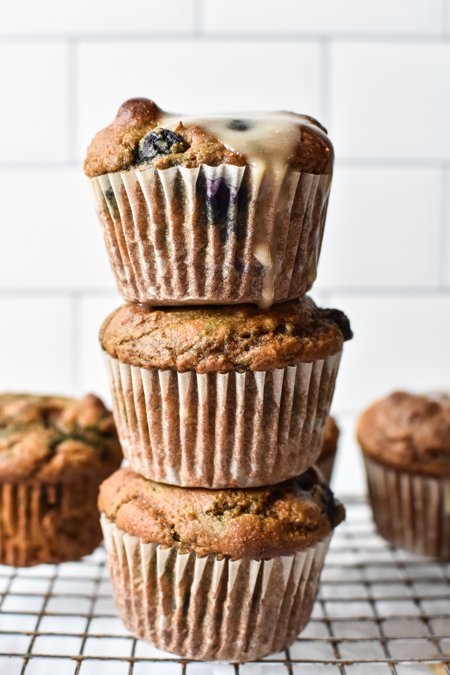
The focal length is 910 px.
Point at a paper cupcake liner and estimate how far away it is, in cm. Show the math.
Location: (212, 233)
Opposite edges: (103, 231), (322, 235)
Size in the image = √((322 − 103)² + (235 − 231)²) = 219 px
Actual size ≈ 6.4 cm
Depth = focal length × actual size ÷ size in the image = 910 × 6.4 ÷ 219 = 26.6 cm
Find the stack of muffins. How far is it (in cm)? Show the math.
Location: (215, 374)
Opposite edges: (210, 119), (222, 657)
Size in the image = √((222 − 210)² + (657 − 119)²) = 538 px
Actual size ≈ 16.4 cm
Depth = focal length × actual size ÷ size in the image = 910 × 16.4 ÷ 538 = 27.7 cm
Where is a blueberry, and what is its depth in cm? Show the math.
Location: (161, 144)
Opposite edges: (139, 149), (184, 140)
Size in the image = √((184 − 139)² + (149 − 140)²) = 46 px
Actual size ≈ 1.3 cm
Depth = focal length × actual size ÷ size in the image = 910 × 1.3 ÷ 46 = 25.7 cm
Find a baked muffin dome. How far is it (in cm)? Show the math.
Location: (223, 337)
Opposite edges: (100, 339), (351, 333)
Size in the image = √((351 − 100)² + (339 − 333)²) = 251 px
Actual size ≈ 7.6 cm
Depth = focal length × actual size ÷ size in the image = 910 × 7.6 ÷ 251 = 27.6 cm
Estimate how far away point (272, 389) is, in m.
0.28
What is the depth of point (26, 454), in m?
0.34
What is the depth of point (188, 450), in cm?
28.0
